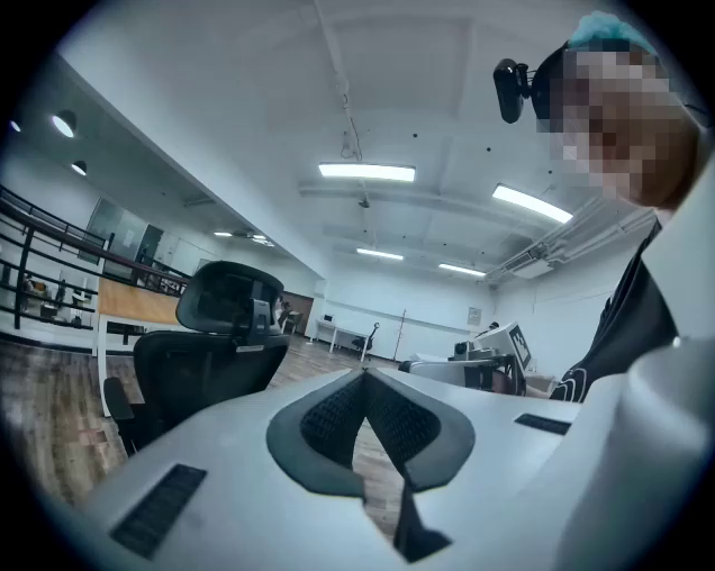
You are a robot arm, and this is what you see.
the point at column 351, row 224 camera depth (metres) = 4.38
depth at the point at column 373, row 225 (metres) = 4.16
the point at column 422, row 244 depth from viewpoint (metres) = 4.41
the point at column 354, row 207 vs the point at column 333, row 136 depth delta (metres) = 1.52
estimated 3D distance, the point at column 422, row 244 to the point at column 333, row 136 (metres) = 3.34
3D distance between the point at column 373, row 225 and the point at column 292, row 138 (metres) = 2.62
the point at column 487, row 235 camera distance (metres) = 3.28
